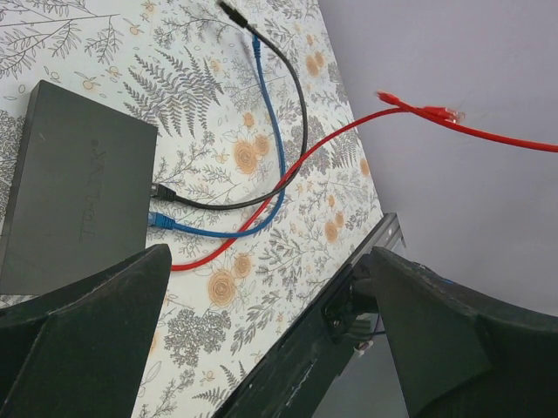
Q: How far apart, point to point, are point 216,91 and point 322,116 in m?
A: 0.257 m
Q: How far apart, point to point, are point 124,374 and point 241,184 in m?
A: 0.345 m
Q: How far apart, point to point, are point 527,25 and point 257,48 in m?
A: 0.458 m
